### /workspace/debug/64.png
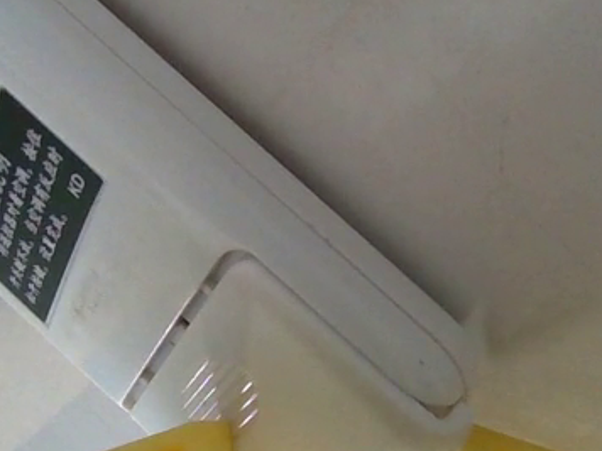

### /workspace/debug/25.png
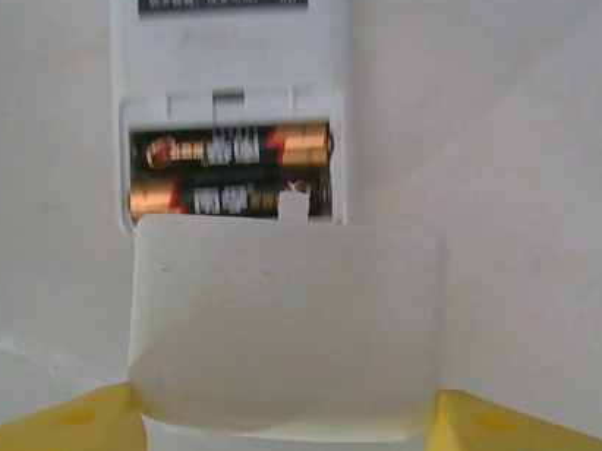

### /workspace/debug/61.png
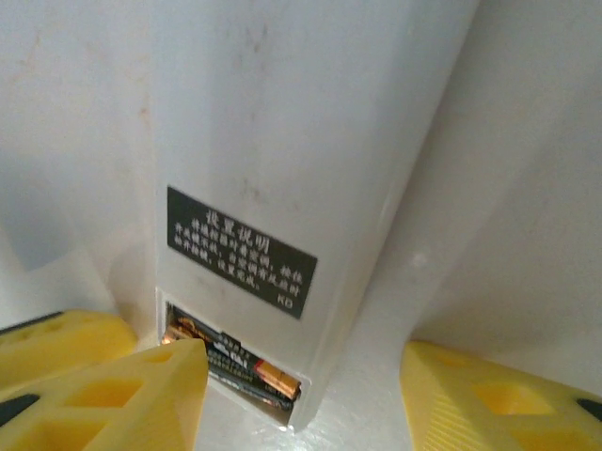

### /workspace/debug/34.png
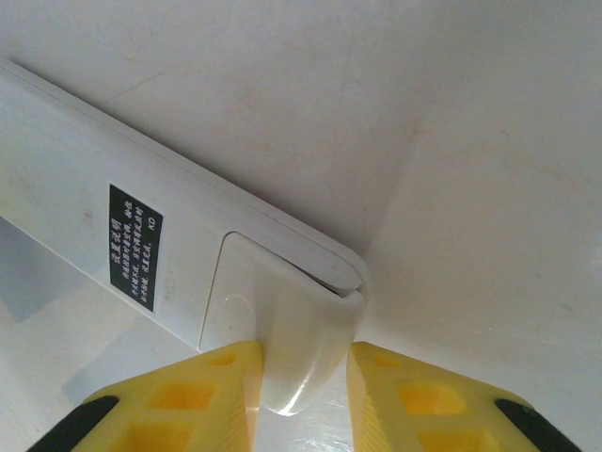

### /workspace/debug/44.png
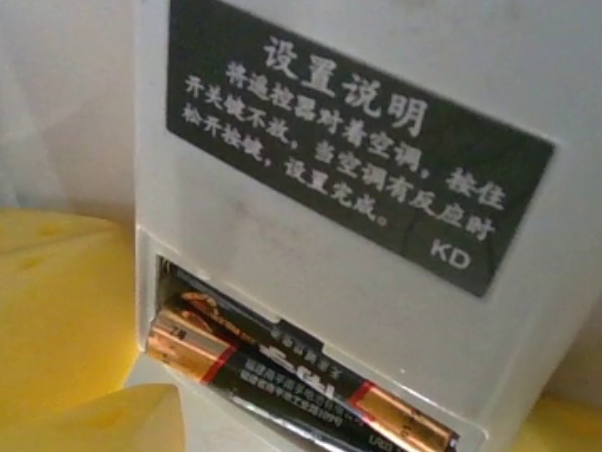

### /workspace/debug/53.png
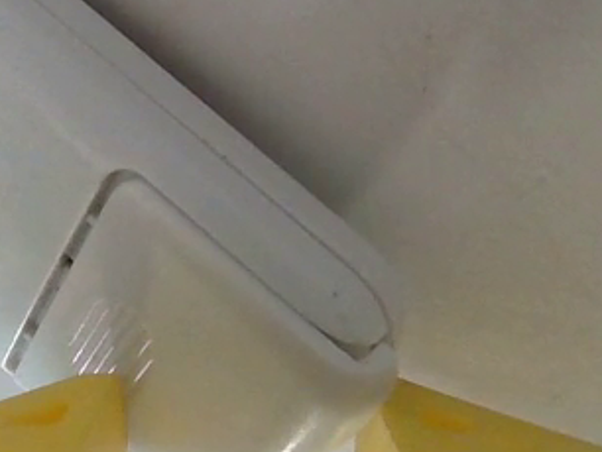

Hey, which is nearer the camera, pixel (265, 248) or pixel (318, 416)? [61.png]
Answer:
In the comparison between pixel (265, 248) and pixel (318, 416), the closer to the camera is pixel (265, 248).
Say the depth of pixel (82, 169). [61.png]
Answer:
Pixel (82, 169) is at a depth of 4.9 inches.
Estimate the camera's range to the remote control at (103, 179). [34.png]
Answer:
The range from the camera to the remote control at (103, 179) is 3.6 inches.
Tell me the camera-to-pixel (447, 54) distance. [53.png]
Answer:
The distance between the lens and pixel (447, 54) is 3.0 inches.
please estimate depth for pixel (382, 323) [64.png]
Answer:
Looking through the camera, pixel (382, 323) is about 3.1 inches away.
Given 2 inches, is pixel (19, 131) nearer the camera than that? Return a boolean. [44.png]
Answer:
false
